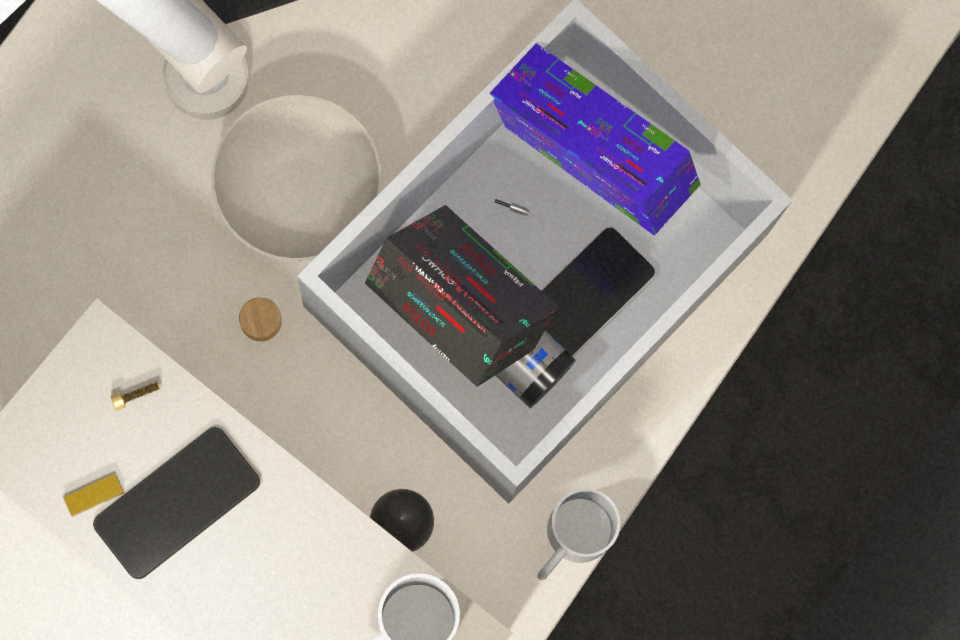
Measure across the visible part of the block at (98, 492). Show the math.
Physical size ≈ 5.1 cm
Edges: (67, 507), (119, 483)
Apparent size = √((119 − 67)² + (507 − 483)²) = 57 px
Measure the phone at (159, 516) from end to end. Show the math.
Physical size ≈ 14.6 cm
Edges: (113, 552), (240, 453)
Apparent size = √((240 − 113)² + (552 − 453)²) = 161 px
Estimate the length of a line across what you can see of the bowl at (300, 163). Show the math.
Physical size ≈ 17.4 cm
Edges: (232, 232), (350, 114)
Apparent size = √((350 − 232)² + (232 − 114)²) = 167 px
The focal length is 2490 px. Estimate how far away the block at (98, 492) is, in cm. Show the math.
Distance from the camera = focal length × physical size ÷ apparent size = 2490 × 5.1 ÷ 57 = 222.8 cm
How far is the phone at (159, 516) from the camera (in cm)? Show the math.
Distance from the camera = focal length × physical size ÷ apparent size = 2490 × 14.6 ÷ 161 = 225.8 cm
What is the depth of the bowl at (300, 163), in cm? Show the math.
Distance from the camera = focal length × physical size ÷ apparent size = 2490 × 17.4 ÷ 167 = 259.4 cm
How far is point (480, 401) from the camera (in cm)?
260.9
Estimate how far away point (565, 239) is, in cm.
264.2
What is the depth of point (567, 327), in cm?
261.8
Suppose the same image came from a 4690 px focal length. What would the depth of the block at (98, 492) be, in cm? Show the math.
Distance from the camera = focal length × physical size ÷ apparent size = 4690 × 5.1 ÷ 57 = 419.6 cm
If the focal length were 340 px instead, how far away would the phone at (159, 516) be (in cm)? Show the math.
Distance from the camera = focal length × physical size ÷ apparent size = 340 × 14.6 ÷ 161 = 30.8 cm
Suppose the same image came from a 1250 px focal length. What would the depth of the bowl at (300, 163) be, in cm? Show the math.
Distance from the camera = focal length × physical size ÷ apparent size = 1250 × 17.4 ÷ 167 = 130.2 cm
